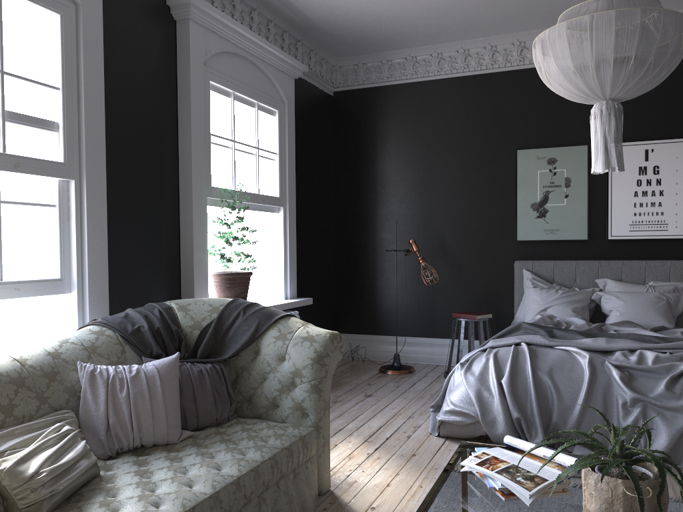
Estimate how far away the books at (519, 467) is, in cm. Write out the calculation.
Edge pixels: (464, 460), (560, 481)
Real span ~ 37.1 cm
Span in the image = sqrt((560 - 464)**2 + (481 - 460)**2) = 98 px
Focal length ~ 590 px
Depth = focal length * real span / span in the image = 590 * 37.1 / 98 = 223.4 cm
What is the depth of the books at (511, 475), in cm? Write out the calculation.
Edge pixels: (461, 464), (575, 458)
Real span ~ 41.2 cm
Span in the image = sqrt((575 - 461)**2 + (464 - 458)**2) = 114 px
Depth = focal length * real span / span in the image = 590 * 41.2 / 114 = 213.2 cm
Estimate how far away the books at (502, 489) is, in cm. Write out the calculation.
Edge pixels: (476, 476), (565, 485)
Real span ~ 33.7 cm
Span in the image = sqrt((565 - 476)**2 + (485 - 476)**2) = 89 px
Depth = focal length * real span / span in the image = 590 * 33.7 / 89 = 223.4 cm
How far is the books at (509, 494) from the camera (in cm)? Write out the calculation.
Edge pixels: (472, 472), (570, 481)
Real span ~ 36.3 cm
Span in the image = sqrt((570 - 472)**2 + (481 - 472)**2) = 98 px
Depth = focal length * real span / span in the image = 590 * 36.3 / 98 = 218.5 cm
